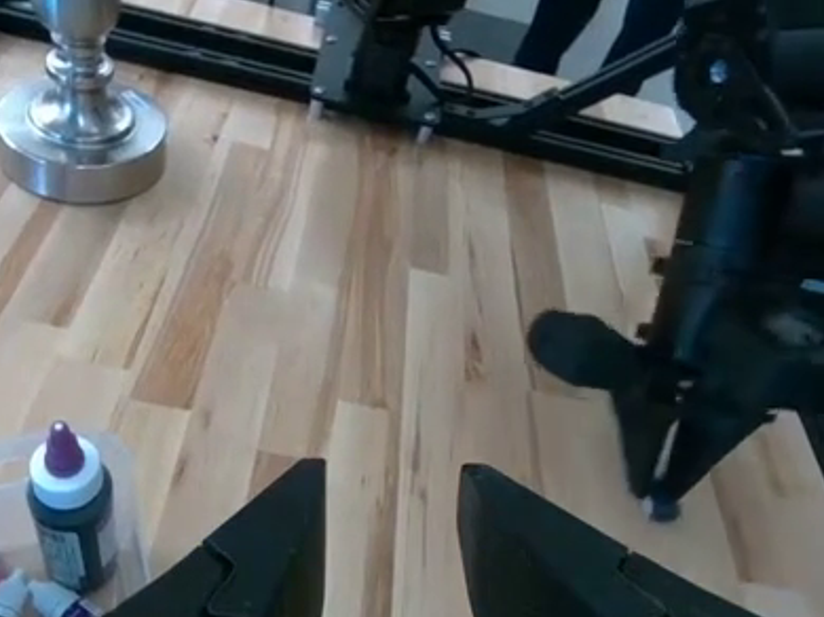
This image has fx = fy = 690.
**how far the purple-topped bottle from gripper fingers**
208 millimetres.

